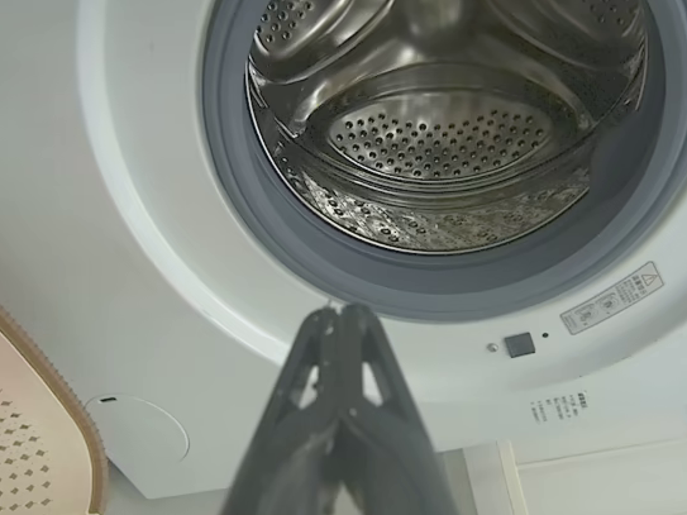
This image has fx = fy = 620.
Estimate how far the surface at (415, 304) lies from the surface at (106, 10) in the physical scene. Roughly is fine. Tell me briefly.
I get 32 centimeters.
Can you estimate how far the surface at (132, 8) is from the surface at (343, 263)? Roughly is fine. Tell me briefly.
roughly 25 centimeters
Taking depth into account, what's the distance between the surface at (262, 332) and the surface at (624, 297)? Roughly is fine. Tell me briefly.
Best guess: 31 centimeters.
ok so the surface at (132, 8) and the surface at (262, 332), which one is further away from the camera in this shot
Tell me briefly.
The surface at (262, 332) sits farther back.
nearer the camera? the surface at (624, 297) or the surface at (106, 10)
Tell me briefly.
The surface at (106, 10) is the nearer one.
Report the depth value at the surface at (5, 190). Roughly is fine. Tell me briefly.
Roughly 50 centimeters.
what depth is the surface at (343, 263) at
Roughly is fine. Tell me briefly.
It's roughly 53 centimeters from the lens.
